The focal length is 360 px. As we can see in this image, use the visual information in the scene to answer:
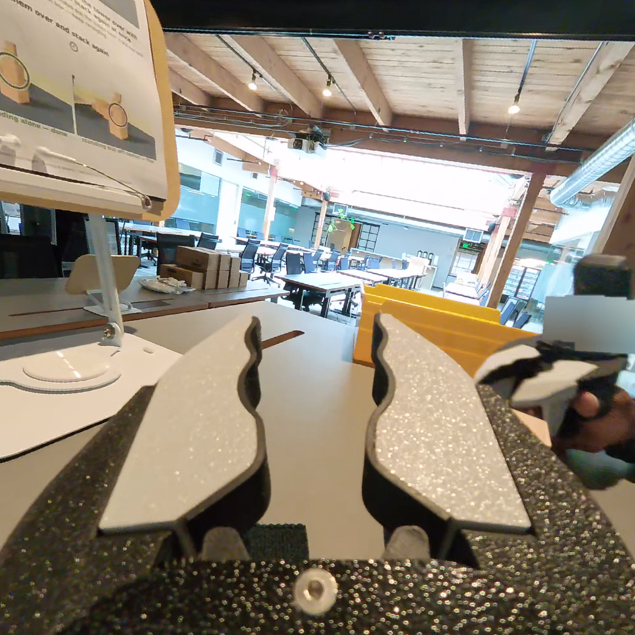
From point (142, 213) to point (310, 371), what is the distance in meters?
0.265

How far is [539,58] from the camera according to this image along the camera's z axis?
389.3 cm

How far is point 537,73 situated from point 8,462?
5.440 meters

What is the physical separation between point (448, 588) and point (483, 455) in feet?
0.105

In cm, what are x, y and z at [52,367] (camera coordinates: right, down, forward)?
(-23.0, 4.6, 30.9)

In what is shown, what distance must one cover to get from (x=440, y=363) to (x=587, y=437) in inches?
13.36

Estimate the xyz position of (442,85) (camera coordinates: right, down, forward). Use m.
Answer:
(1.581, -2.881, 4.832)

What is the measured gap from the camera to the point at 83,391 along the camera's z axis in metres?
0.295

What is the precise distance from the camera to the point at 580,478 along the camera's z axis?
33.1cm

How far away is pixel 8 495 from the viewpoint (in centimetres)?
18.6

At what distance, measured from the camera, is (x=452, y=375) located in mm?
97

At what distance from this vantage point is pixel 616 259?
322 millimetres

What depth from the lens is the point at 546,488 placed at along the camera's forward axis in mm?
66

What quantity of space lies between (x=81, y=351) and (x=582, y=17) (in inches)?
95.83

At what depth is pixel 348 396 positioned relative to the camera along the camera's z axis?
406 millimetres

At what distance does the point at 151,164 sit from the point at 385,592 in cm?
45.6

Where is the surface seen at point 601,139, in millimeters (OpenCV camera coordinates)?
(3789, -2311, 5006)

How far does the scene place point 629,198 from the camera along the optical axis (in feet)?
4.816
